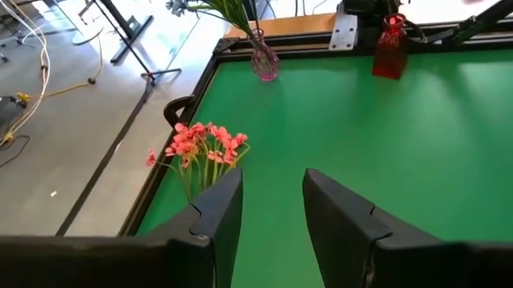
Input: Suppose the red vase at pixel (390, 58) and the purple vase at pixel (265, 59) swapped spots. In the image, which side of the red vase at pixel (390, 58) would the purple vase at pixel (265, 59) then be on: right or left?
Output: right
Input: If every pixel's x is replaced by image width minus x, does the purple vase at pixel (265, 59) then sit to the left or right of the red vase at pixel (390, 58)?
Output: right
